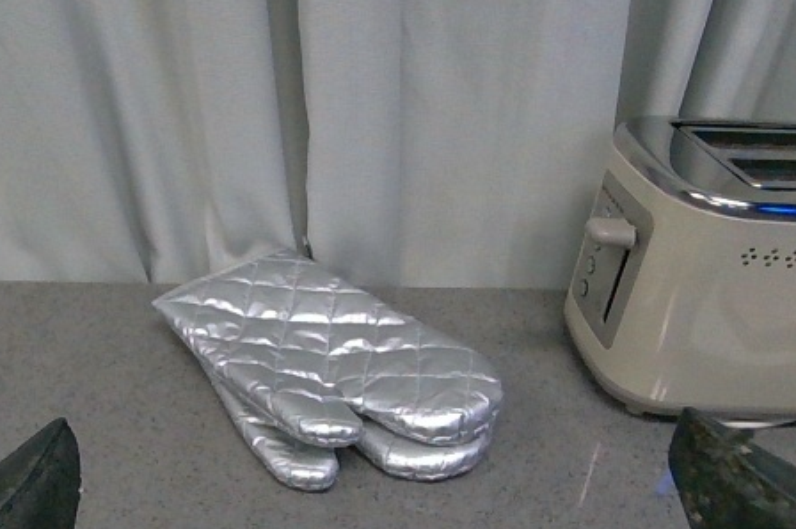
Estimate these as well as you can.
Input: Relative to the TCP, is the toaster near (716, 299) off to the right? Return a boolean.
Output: true
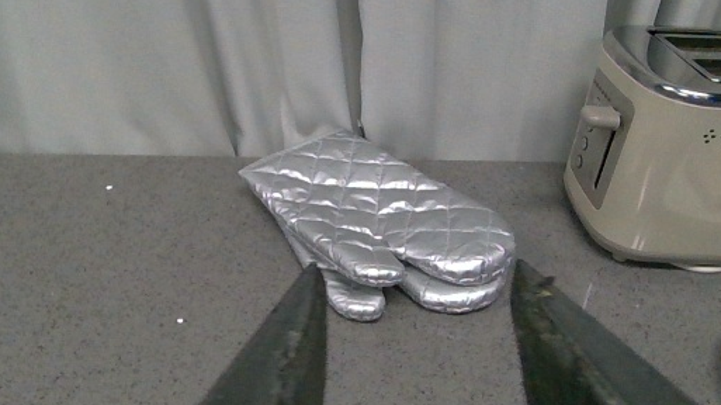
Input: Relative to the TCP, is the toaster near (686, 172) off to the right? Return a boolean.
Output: true
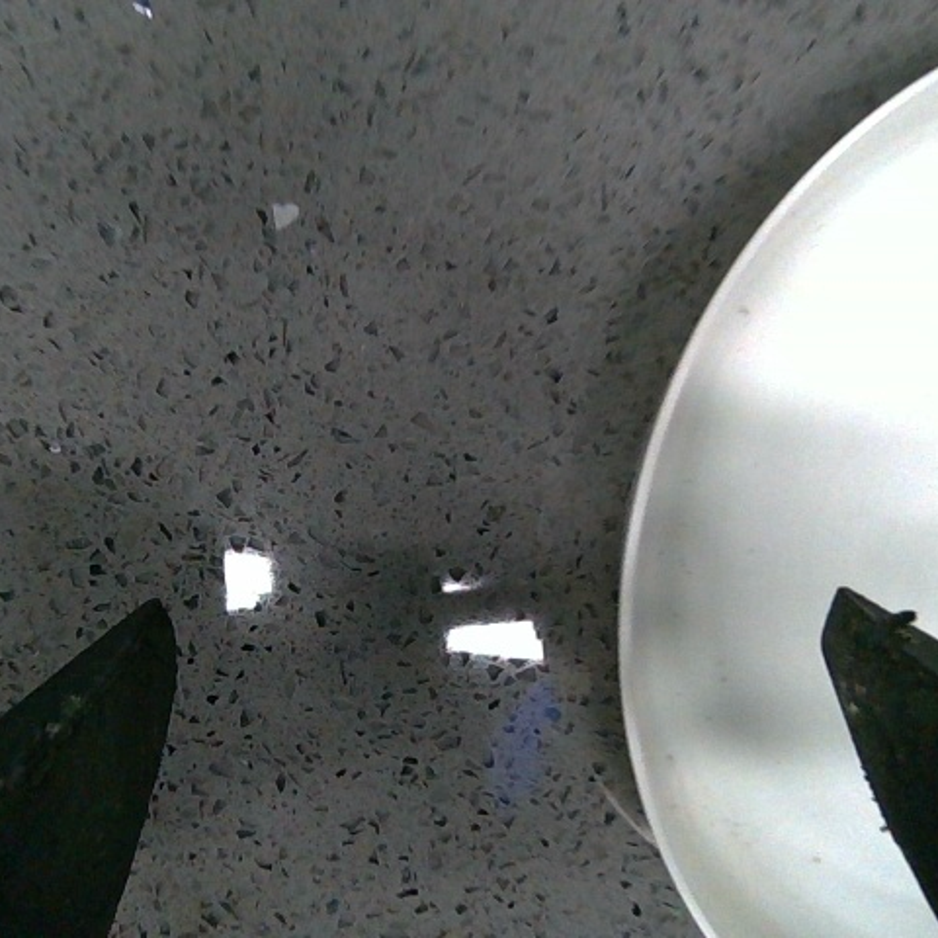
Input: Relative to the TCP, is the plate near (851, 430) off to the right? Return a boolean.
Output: true
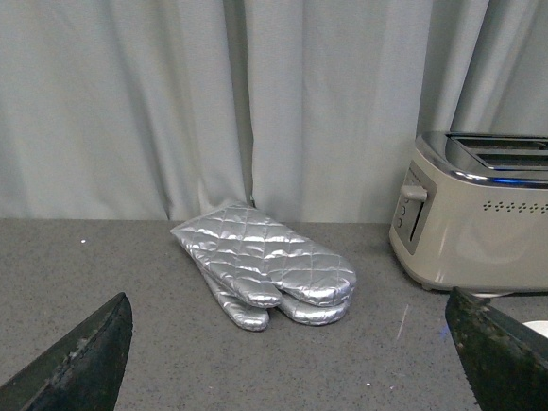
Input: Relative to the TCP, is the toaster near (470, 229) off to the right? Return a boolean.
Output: true
